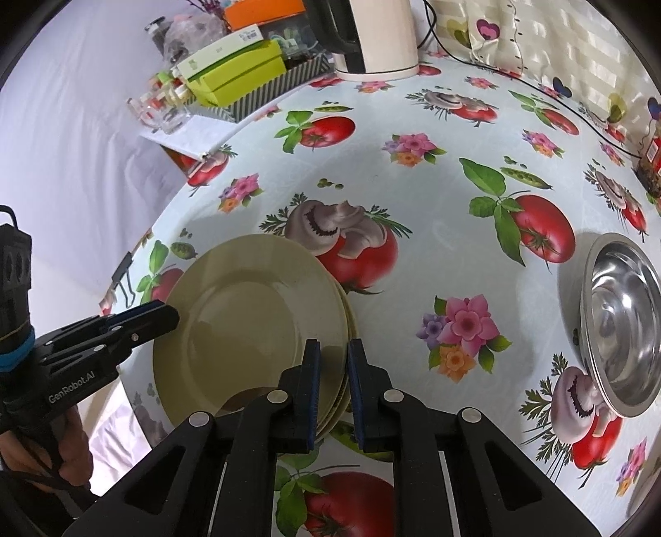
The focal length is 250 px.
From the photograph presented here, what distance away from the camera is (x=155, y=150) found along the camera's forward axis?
73.2cm

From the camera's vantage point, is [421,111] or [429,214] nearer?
[429,214]

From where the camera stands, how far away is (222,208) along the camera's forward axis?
0.243 metres

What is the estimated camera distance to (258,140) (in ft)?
0.935

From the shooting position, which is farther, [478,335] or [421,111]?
[421,111]

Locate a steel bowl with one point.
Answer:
(619, 322)

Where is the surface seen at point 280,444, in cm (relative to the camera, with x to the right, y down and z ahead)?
(-1.4, 4.7, 6.2)

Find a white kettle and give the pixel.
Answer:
[372, 36]

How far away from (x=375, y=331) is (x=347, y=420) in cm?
5.8

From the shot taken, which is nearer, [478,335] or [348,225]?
[478,335]

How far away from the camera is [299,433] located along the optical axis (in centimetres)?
6.4

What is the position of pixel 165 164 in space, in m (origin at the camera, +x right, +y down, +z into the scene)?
(-0.671, -0.477, 0.799)

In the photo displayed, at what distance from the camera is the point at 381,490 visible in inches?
4.36

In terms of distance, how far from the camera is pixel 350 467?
0.400ft

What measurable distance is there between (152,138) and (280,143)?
22.35 inches

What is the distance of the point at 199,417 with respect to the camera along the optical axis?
6.3 cm

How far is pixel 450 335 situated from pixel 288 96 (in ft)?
1.420

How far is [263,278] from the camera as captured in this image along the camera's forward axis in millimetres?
151

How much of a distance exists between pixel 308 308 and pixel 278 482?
4.72 inches
